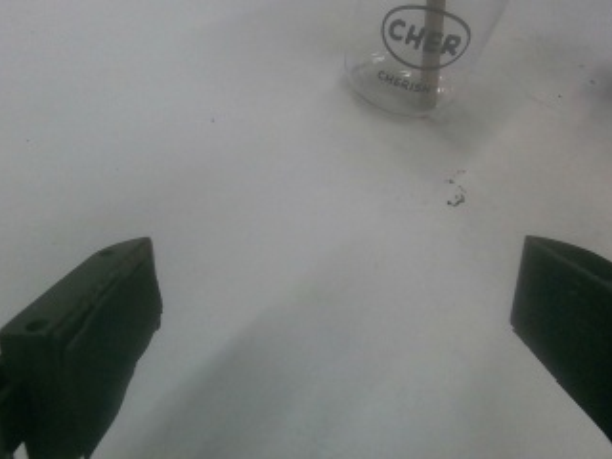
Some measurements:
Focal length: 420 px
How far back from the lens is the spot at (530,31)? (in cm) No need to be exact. 35 centimetres
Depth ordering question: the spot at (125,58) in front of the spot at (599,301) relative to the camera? nope
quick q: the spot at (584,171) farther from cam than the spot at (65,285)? yep
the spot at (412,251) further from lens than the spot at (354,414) yep
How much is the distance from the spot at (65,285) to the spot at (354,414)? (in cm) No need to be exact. 10 centimetres
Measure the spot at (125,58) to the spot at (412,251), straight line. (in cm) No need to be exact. 19 centimetres
